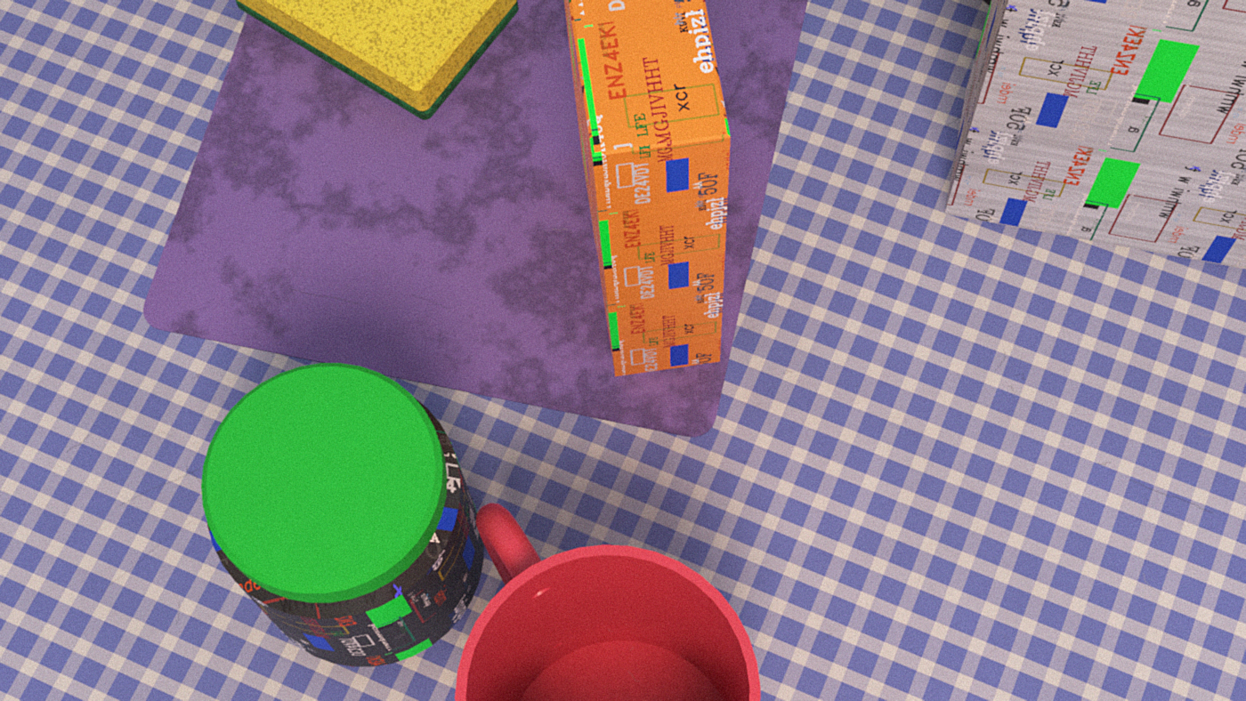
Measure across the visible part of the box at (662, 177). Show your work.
Physical span ≈ 4.1 cm
Edges: (587, 188), (728, 168)
Apparent span = sqrt((728 - 587)^2 + (188 - 168)^2) = 142 px
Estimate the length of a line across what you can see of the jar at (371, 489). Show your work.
Physical span ≈ 7.8 cm
Edges: (252, 600), (440, 426)
Apparent span = sqrt((440 - 252)^2 + (600 - 426)^2) = 256 px
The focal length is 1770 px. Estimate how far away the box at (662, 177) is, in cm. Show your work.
Depth = focal length * physical span / apparent span = 1770 * 4.1 / 142 = 51.1 cm
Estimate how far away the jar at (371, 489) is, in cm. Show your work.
Depth = focal length * physical span / apparent span = 1770 * 7.8 / 256 = 53.9 cm
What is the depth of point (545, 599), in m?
0.529
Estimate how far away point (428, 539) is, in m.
0.536
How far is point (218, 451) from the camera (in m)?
0.537
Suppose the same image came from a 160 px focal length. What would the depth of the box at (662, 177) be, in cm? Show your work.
Depth = focal length * physical span / apparent span = 160 * 4.1 / 142 = 4.6 cm
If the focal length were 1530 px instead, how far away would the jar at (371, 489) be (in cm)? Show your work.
Depth = focal length * physical span / apparent span = 1530 * 7.8 / 256 = 46.6 cm
